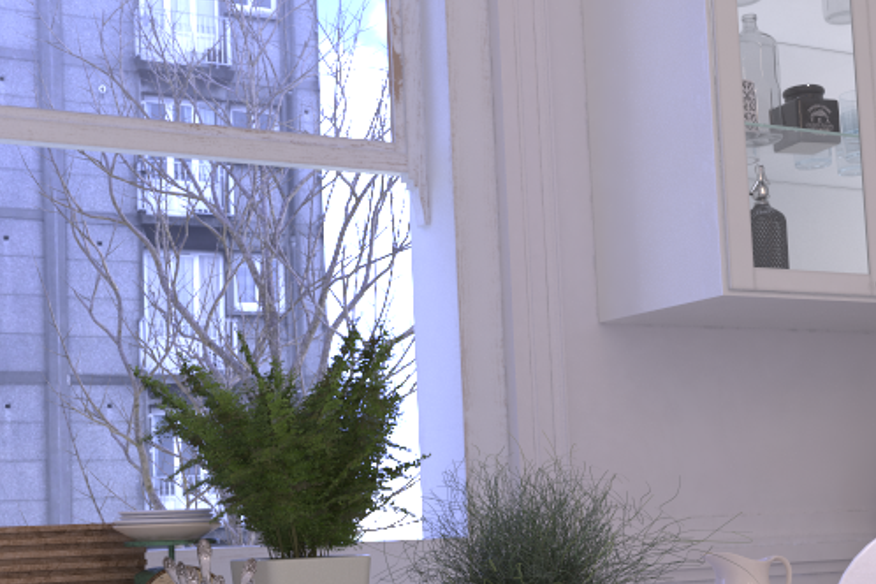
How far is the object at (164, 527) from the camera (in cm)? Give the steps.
Edge pixels: (112, 526), (215, 523)
True span ≈ 15.3 cm
Apparent span = √((215 - 112)² + (526 - 523)²) = 103 px
Focal length ≈ 1560 px
Distance = focal length · true span / apparent span = 1560 · 15.3 / 103 = 231.7 cm
